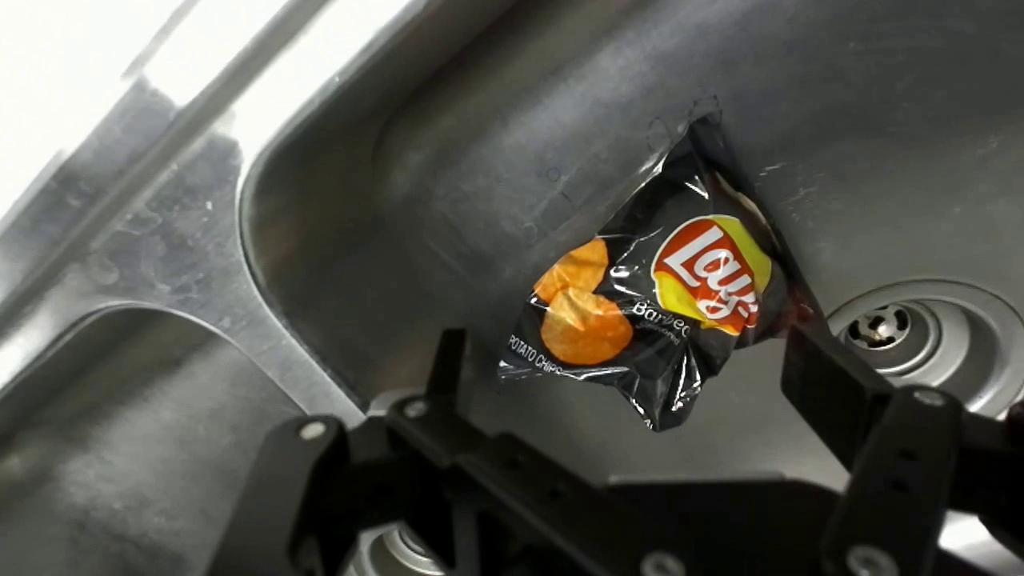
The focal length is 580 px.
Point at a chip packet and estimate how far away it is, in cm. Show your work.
Pixel: (652, 285)
Endpoints: (595, 236), (725, 364)
Size in the image = sqrt((725 - 595)^2 + (364 - 236)^2) = 182 px
Real size ≈ 8.8 cm
Depth = focal length * real size / size in the image = 580 * 8.8 / 182 = 28.0 cm
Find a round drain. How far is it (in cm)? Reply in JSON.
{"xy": [933, 344], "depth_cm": 34.0}
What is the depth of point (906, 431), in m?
0.097
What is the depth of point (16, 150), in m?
0.196
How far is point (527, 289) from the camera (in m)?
0.329
